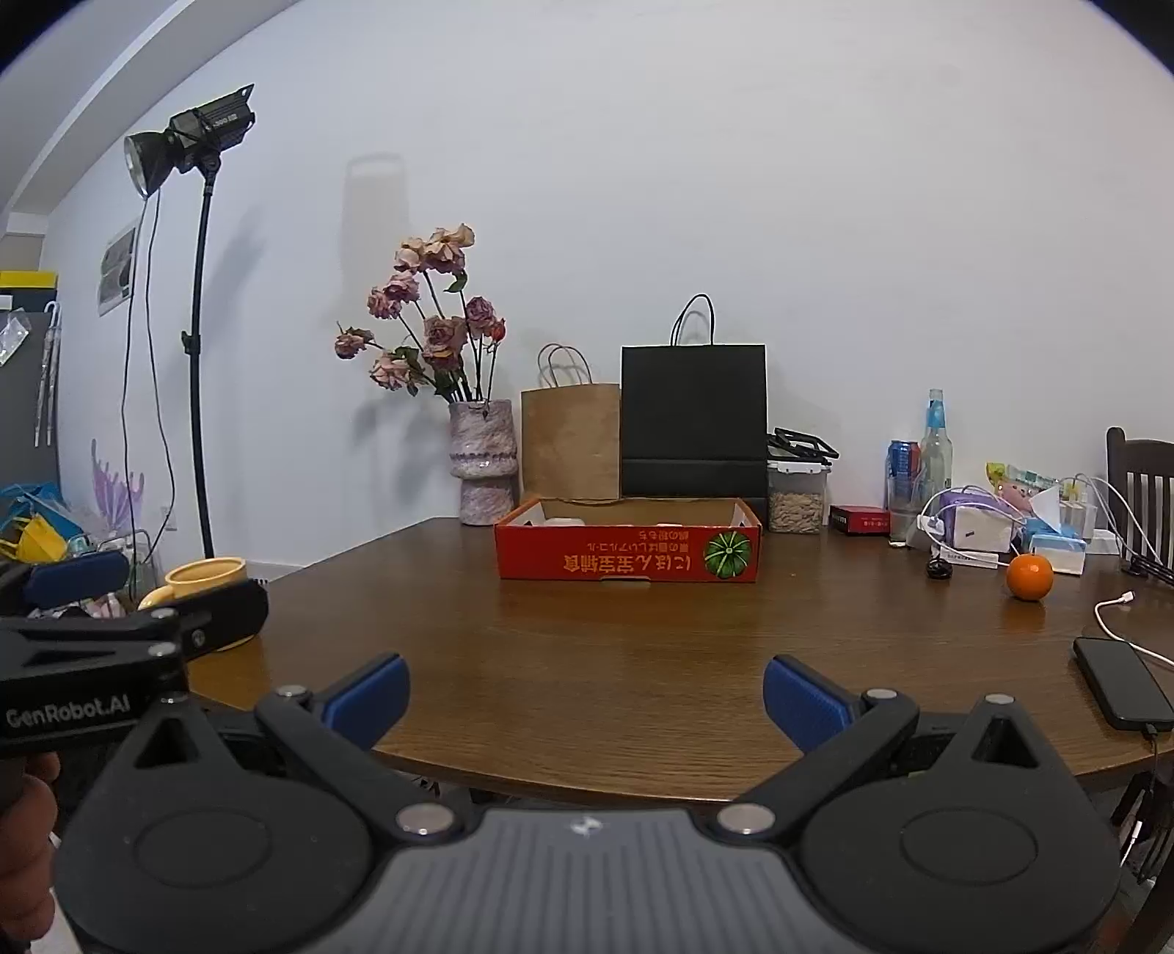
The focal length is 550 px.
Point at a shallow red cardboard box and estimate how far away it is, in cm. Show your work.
Location: (637, 538)
Opposite edges: (495, 540), (759, 540)
Apparent size = 759 - 495 = 264 px
Physical size: about 32.1 cm
Distance = focal length * physical size / apparent size = 550 * 32.1 / 264 = 66.9 cm
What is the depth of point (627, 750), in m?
0.322
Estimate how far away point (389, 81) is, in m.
0.985
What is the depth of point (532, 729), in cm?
35.0
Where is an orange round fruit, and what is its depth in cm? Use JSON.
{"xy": [1029, 574], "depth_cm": 48.7}
